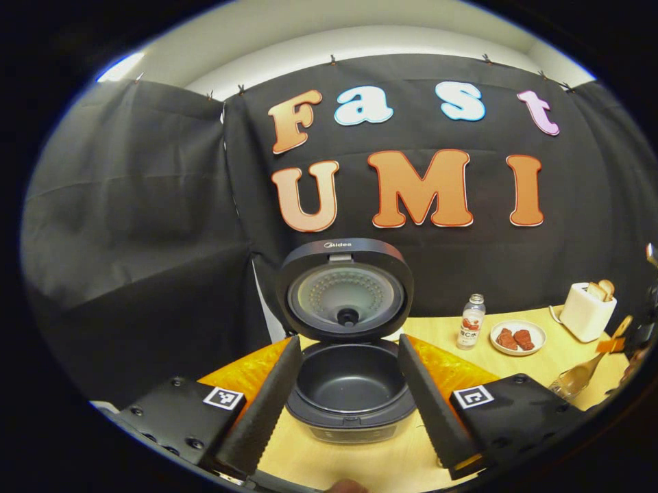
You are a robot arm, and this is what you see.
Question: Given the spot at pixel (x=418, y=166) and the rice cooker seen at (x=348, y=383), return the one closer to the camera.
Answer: rice cooker seen at (x=348, y=383)

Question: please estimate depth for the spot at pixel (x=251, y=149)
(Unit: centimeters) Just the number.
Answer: 94.8

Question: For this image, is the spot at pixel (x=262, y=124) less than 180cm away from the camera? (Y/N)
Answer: Y

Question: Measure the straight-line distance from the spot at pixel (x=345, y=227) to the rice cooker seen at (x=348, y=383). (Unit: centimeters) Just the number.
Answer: 59.6

